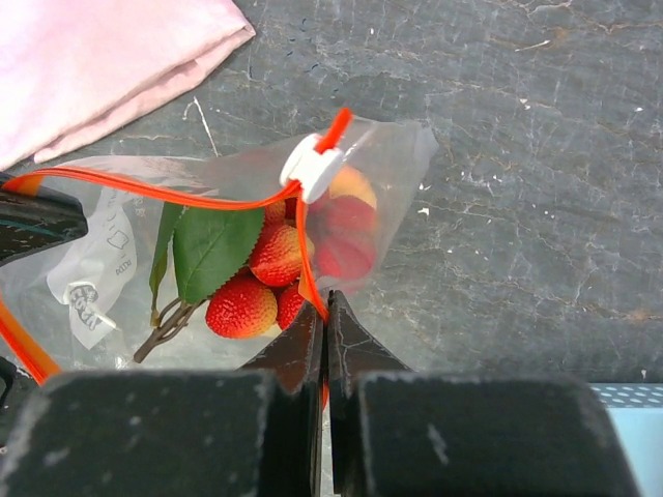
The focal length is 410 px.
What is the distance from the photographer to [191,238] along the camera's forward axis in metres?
0.210

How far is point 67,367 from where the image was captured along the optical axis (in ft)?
1.342

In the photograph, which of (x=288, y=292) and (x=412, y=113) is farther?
(x=412, y=113)

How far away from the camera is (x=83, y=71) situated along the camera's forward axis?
37.7 cm

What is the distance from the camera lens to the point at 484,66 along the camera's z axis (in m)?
0.389

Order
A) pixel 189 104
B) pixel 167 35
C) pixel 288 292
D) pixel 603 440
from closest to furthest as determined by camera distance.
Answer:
pixel 603 440, pixel 288 292, pixel 167 35, pixel 189 104

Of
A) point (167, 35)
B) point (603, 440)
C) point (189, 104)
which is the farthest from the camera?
point (189, 104)

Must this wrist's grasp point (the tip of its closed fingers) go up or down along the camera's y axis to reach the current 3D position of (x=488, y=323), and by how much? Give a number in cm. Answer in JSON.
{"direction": "down", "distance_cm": 5.6}

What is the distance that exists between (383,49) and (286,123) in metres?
0.119

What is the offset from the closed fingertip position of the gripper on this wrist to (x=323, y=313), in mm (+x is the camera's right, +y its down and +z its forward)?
(0, 2, -30)

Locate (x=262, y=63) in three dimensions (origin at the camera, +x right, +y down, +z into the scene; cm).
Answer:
(-6.8, -18.3, 39.6)

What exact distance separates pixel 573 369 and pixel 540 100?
264 millimetres

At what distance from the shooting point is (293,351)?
0.291ft

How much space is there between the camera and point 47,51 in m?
0.380

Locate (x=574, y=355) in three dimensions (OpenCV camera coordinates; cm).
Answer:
(23.9, 10.4, 39.3)

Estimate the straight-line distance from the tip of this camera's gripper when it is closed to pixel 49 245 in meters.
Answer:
0.111

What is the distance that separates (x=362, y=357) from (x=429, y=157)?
33.9 cm

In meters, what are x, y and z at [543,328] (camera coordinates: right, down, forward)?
(0.208, 0.077, 0.394)

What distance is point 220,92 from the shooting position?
0.398 metres

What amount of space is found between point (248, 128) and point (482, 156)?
0.230 m

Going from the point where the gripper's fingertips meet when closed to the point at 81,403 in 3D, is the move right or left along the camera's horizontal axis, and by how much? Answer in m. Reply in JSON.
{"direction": "left", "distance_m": 0.019}

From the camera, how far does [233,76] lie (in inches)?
15.63

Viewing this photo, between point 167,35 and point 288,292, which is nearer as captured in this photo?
point 288,292

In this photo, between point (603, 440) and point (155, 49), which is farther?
point (155, 49)

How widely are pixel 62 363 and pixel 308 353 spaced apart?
0.430 metres

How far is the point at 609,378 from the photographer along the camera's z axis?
0.393 meters

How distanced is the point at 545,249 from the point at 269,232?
0.295 meters
